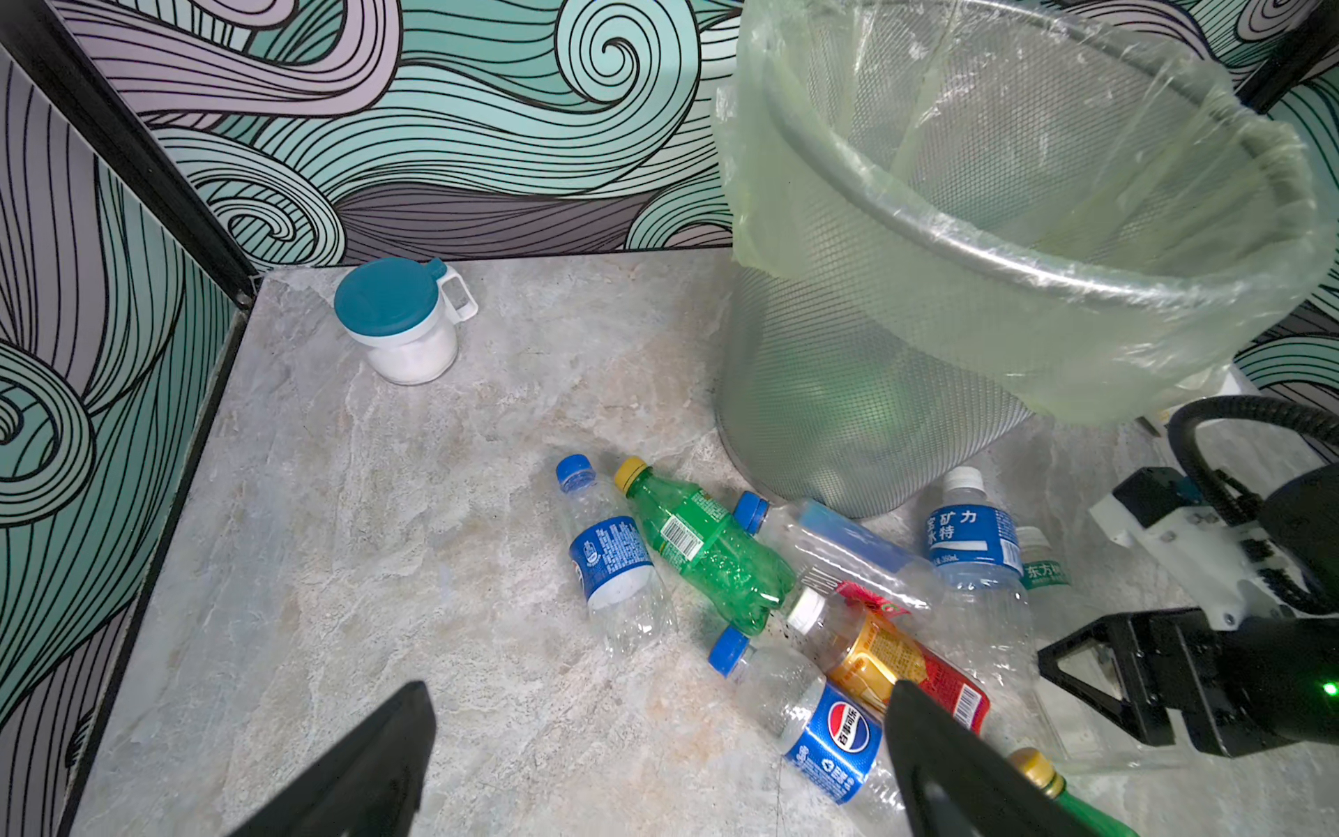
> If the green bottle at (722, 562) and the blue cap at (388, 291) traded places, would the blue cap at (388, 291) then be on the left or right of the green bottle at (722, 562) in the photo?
right
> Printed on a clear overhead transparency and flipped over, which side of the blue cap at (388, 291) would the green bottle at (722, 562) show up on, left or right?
left
